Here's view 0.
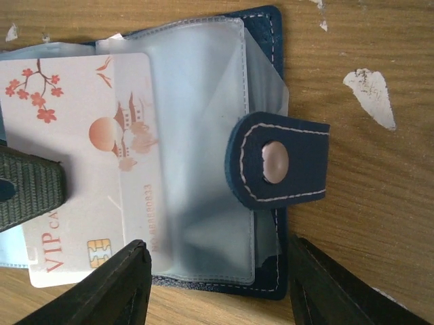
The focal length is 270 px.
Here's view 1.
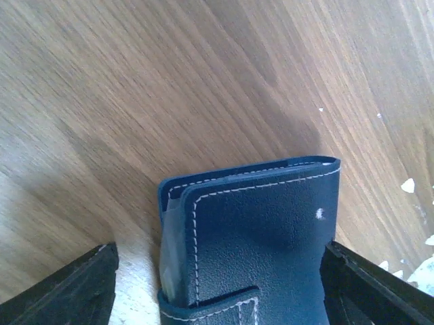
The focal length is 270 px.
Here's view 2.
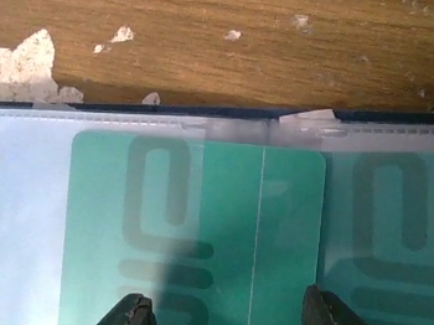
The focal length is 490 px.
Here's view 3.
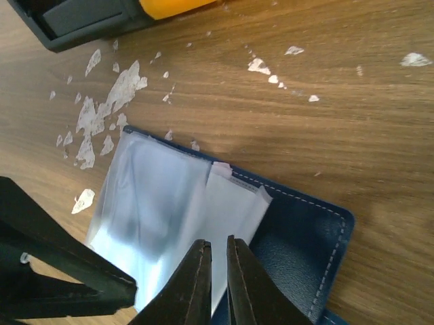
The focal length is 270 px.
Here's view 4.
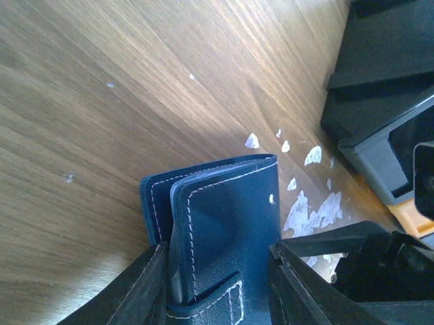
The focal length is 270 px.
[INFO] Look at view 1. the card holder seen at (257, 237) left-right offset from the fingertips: Right 1.4 centimetres
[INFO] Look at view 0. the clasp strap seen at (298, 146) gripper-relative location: Right 2.2 centimetres; up 4.4 centimetres; back 0.4 centimetres
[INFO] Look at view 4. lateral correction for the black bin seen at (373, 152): Right
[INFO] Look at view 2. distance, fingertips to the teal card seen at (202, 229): 1.9 centimetres
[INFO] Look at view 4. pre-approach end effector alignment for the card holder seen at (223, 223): Right 0.2 centimetres; up 1.0 centimetres
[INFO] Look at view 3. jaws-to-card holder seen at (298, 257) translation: Right 3.5 centimetres; down 1.6 centimetres; forward 1.4 centimetres
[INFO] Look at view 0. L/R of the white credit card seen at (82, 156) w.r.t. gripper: Left
